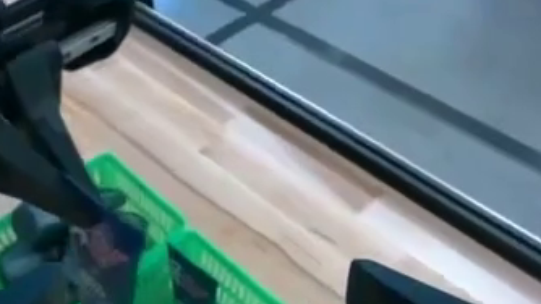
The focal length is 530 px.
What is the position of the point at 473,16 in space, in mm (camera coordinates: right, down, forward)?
(799, -536, 2378)

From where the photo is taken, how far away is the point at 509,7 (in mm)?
2443

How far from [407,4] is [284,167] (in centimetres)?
205.6

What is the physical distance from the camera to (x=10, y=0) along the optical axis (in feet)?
2.28

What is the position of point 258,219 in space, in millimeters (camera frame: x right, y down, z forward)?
(-12, 63, 498)

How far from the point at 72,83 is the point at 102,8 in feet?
1.24

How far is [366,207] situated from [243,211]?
0.12m

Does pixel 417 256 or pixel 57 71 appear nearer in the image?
pixel 57 71

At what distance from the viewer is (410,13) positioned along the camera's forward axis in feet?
7.80

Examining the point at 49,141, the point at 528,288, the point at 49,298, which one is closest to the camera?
the point at 49,298

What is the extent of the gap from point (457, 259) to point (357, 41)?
5.983 ft

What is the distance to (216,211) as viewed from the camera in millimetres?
499

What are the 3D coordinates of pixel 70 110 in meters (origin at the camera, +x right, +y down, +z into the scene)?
(-0.225, -0.048, 0.576)

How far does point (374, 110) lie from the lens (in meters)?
1.96

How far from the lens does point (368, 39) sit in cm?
223.9

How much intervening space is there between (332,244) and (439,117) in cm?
156.0

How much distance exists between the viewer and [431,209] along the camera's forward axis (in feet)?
1.71

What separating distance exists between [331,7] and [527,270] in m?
2.02

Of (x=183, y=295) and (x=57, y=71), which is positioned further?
(x=183, y=295)

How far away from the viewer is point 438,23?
7.675 feet

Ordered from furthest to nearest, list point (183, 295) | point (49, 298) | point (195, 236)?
point (195, 236), point (183, 295), point (49, 298)

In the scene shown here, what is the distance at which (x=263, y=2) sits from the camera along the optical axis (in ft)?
7.81

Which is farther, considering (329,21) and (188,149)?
(329,21)
